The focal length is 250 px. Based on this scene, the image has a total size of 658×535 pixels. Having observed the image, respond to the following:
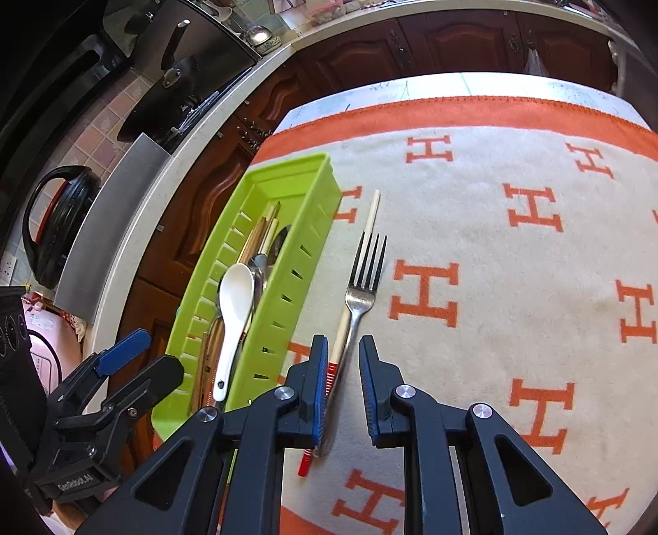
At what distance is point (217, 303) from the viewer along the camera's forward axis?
0.236m

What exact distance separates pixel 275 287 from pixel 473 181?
17.9cm

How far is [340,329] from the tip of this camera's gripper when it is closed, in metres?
0.050

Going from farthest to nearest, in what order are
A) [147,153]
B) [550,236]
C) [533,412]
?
[147,153]
[550,236]
[533,412]

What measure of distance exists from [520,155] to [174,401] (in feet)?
1.358

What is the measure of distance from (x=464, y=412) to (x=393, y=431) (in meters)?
0.027

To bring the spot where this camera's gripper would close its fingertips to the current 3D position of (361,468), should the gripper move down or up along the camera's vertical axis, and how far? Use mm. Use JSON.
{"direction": "down", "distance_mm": 86}

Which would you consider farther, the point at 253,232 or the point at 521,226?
the point at 253,232

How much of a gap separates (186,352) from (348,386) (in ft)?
0.557

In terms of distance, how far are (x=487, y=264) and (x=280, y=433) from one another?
15.6 cm

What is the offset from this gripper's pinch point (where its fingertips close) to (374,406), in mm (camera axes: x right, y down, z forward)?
(10, 4, -55)

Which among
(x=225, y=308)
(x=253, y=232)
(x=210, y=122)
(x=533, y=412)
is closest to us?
(x=533, y=412)

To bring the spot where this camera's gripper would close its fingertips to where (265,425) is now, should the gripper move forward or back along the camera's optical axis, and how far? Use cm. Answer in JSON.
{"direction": "back", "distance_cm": 6.6}

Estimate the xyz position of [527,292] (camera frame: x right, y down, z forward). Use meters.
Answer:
(0.121, 0.007, 0.130)

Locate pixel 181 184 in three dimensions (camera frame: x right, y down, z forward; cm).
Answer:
(-29.3, -18.0, 37.1)

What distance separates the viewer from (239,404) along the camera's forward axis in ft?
0.487

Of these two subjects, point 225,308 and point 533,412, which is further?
point 225,308

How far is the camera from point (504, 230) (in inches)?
5.99

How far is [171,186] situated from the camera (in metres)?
0.342

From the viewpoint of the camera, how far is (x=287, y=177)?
0.803ft

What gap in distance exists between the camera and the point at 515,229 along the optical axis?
0.148 meters

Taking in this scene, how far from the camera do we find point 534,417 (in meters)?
0.099

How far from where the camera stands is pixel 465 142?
196mm

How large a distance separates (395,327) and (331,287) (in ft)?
0.205

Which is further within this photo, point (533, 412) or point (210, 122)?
point (210, 122)

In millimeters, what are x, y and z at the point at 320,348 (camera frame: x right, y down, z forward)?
(-9, 29, 109)

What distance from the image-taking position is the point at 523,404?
0.348 feet
